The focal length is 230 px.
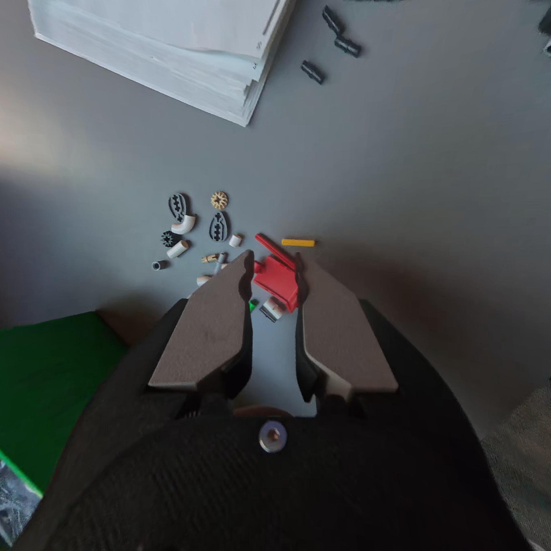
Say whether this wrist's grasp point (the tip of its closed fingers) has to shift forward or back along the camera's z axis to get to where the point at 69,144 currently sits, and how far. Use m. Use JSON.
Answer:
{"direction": "forward", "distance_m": 0.041}

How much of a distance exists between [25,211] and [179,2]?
217mm

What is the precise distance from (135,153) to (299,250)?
0.150 meters

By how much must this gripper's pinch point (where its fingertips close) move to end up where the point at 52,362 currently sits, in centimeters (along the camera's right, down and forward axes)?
(-15.1, 7.4, 0.5)

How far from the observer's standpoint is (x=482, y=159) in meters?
0.138

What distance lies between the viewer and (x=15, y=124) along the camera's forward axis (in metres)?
0.200

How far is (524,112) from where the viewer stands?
13.0 centimetres

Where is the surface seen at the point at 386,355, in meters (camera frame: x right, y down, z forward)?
(0.035, 0.025, 0.072)

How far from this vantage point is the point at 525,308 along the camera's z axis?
0.146 metres

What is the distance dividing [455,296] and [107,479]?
0.619 feet

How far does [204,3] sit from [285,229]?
0.149 m

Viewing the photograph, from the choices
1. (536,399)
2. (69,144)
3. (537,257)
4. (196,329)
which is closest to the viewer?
(196,329)

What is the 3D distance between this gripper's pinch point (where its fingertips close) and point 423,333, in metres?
0.118

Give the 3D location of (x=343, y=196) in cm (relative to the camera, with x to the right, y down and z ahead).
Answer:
(4.7, -5.4, 15.7)

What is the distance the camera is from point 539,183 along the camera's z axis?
0.134 metres

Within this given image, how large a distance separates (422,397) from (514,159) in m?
0.159

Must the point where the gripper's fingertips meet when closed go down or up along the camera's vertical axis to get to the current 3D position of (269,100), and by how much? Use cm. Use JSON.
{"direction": "up", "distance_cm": 10.3}

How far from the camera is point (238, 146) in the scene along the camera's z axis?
0.543ft

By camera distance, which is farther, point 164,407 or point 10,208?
point 10,208

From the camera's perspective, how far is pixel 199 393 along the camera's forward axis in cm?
6.3

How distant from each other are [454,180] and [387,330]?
0.122 meters

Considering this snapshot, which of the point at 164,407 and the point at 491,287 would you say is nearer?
the point at 164,407

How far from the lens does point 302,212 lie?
0.540 ft

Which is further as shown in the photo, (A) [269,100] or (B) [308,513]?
(A) [269,100]

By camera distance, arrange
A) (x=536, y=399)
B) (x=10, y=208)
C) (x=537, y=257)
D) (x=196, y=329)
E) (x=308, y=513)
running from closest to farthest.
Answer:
(x=308, y=513)
(x=196, y=329)
(x=537, y=257)
(x=10, y=208)
(x=536, y=399)

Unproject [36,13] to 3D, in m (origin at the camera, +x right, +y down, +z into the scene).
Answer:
(-0.179, -0.196, 0.173)

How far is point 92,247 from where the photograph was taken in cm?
20.7
